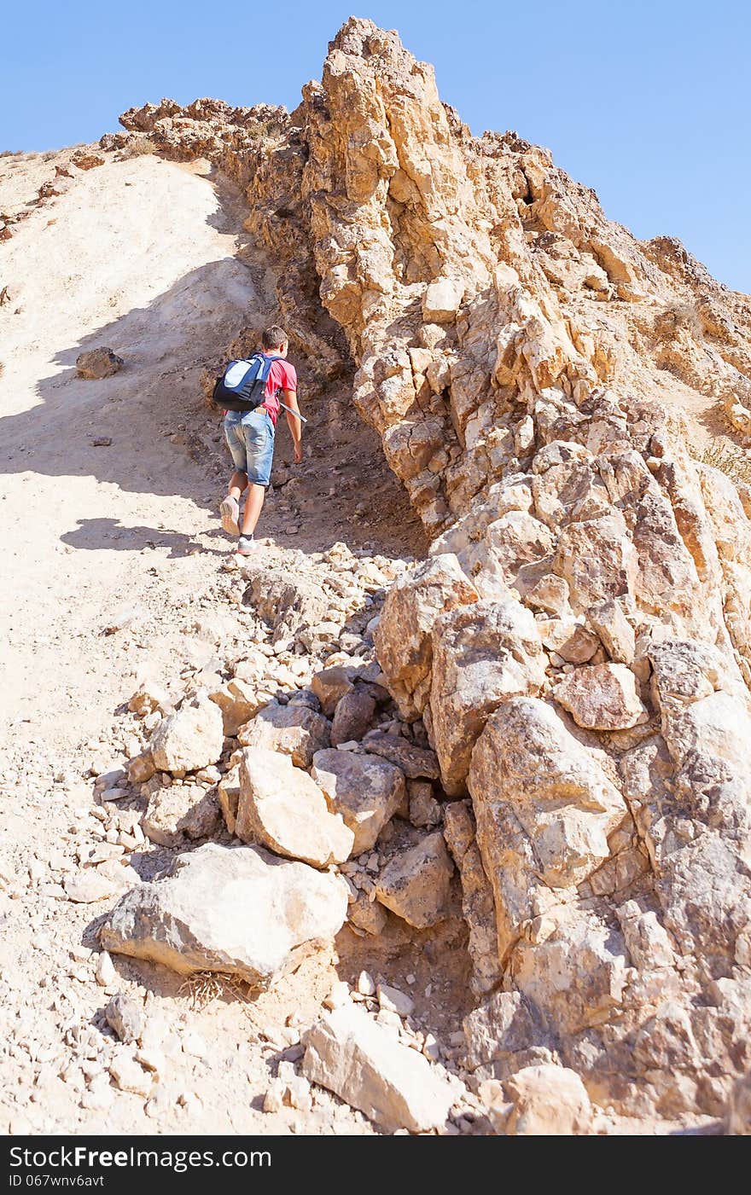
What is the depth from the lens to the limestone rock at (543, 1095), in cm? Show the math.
Edges: (506, 1117), (593, 1117)
Actual size across the line of sight ≈ 27.7 cm
Size in pixels = 593 - 506 = 87 px
Focal length ≈ 690 px
Distance from the camera = focal length × actual size / size in pixels = 690 × 27.7 / 87 = 219.7 cm
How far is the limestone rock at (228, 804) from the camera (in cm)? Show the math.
Edges: (233, 766), (233, 834)
Actual size across the line of sight ≈ 33.5 cm
Size in pixels = 834 - 766 = 68 px
Distance from the camera = focal length × actual size / size in pixels = 690 × 33.5 / 68 = 339.9 cm
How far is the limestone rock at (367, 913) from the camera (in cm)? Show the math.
Edges: (349, 904), (385, 926)
Actual size across the line of sight ≈ 18.7 cm
Size in pixels = √((385 - 349)² + (926 - 904)²) = 42 px
Distance from the camera = focal length × actual size / size in pixels = 690 × 18.7 / 42 = 307.2 cm
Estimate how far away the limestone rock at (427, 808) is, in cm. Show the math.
Edges: (425, 781), (425, 829)
Actual size across the line of sight ≈ 23.3 cm
Size in pixels = 829 - 781 = 48 px
Distance from the camera = focal length × actual size / size in pixels = 690 × 23.3 / 48 = 334.9 cm
